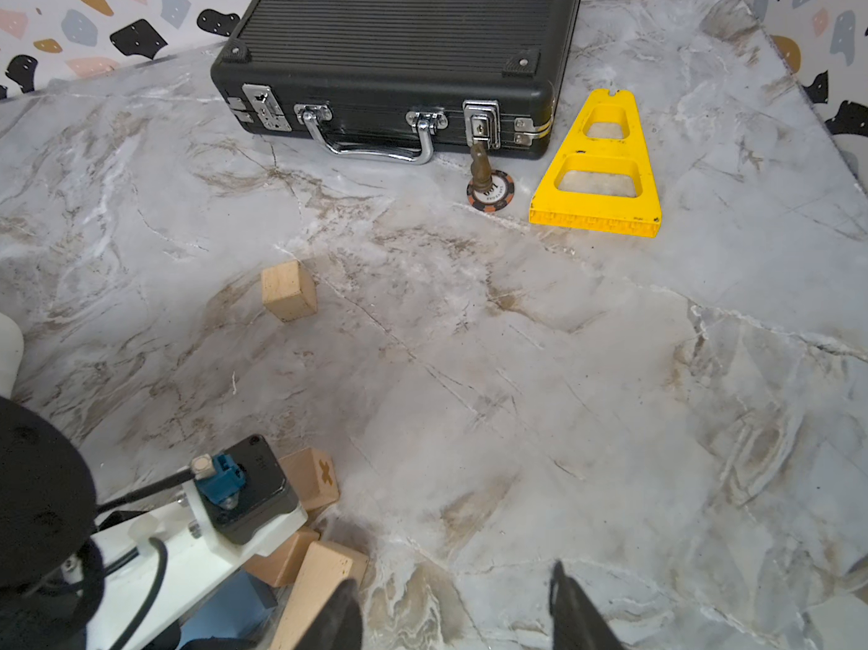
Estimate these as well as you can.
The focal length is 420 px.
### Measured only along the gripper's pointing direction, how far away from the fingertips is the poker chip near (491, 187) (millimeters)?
308mm

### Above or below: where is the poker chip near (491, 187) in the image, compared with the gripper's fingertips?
above

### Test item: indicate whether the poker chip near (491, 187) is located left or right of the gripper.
right

